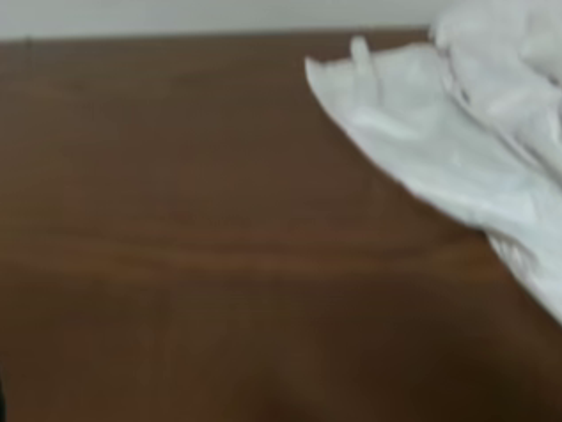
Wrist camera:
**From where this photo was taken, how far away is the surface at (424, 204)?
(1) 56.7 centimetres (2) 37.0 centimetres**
2

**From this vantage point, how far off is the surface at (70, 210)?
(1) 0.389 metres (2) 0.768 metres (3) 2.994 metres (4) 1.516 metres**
1

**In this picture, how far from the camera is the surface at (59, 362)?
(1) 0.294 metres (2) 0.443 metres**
1

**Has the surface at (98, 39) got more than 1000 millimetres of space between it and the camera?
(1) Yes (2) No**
2

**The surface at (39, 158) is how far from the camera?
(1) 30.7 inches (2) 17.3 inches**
2

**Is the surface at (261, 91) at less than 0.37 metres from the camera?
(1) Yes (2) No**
2

